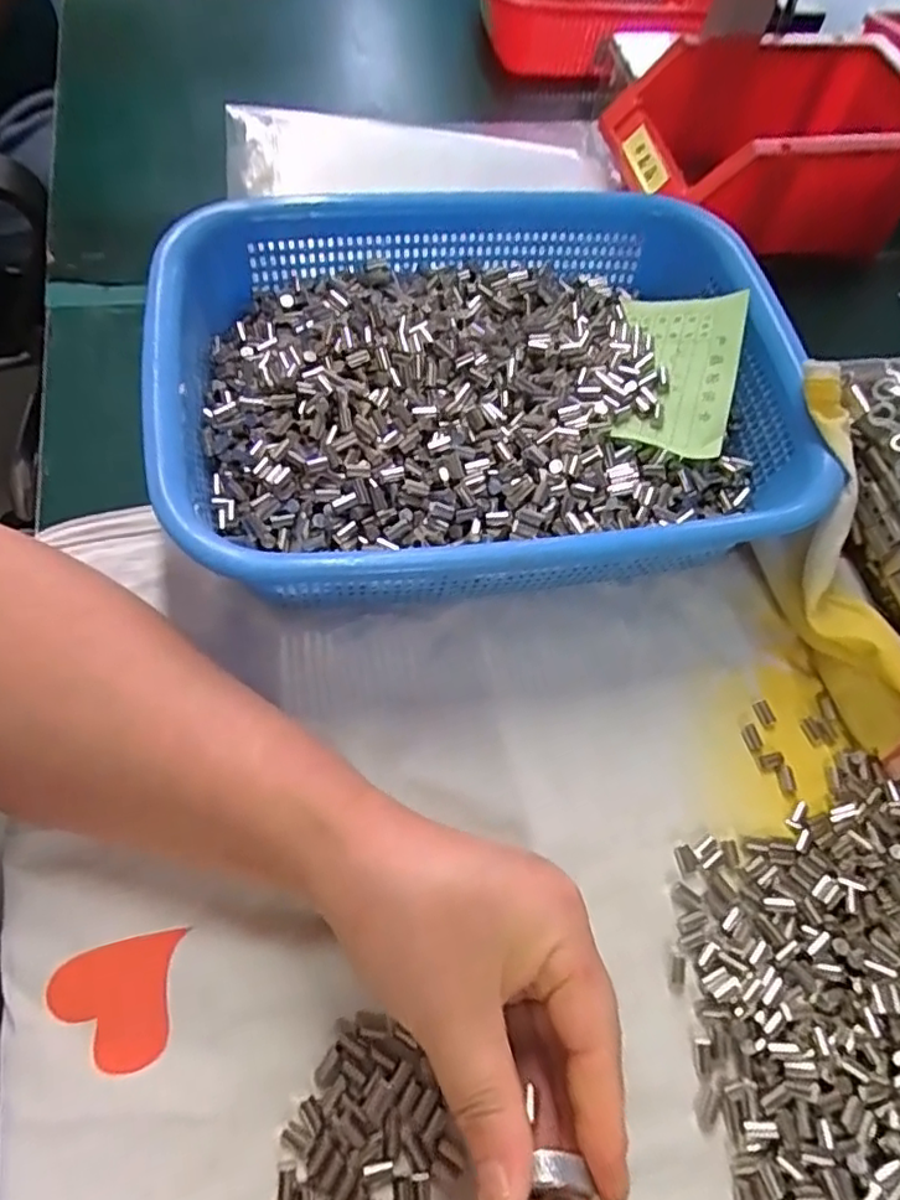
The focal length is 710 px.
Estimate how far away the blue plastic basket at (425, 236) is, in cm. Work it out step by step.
Edge pixels: (143, 468), (843, 472)
Actual size ≈ 33.4 cm
Apparent size = √((843 - 143)² + (472 - 468)²) = 700 px
Distance = focal length · actual size / apparent size = 710 · 33.4 / 700 = 33.9 cm
